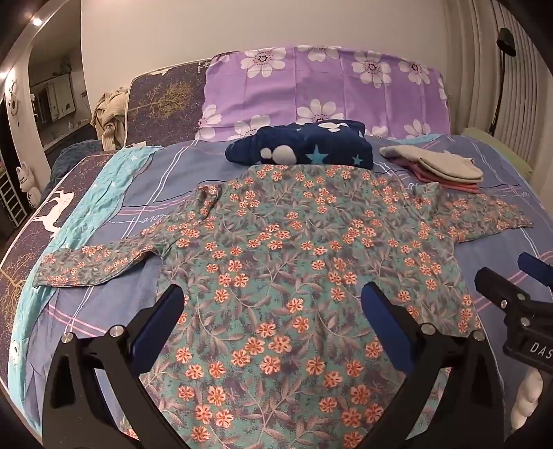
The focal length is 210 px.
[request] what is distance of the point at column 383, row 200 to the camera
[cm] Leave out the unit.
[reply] 36.0
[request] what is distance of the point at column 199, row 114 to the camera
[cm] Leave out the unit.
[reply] 92.7
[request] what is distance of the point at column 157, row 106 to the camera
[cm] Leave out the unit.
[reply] 90.6
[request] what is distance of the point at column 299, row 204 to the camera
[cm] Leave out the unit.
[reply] 36.5
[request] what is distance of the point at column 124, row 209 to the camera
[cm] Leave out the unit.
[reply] 46.5
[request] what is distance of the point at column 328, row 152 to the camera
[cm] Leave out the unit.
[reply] 45.3
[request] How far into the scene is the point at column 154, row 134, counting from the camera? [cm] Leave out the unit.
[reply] 93.2
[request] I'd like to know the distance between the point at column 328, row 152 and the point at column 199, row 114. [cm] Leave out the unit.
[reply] 79.0
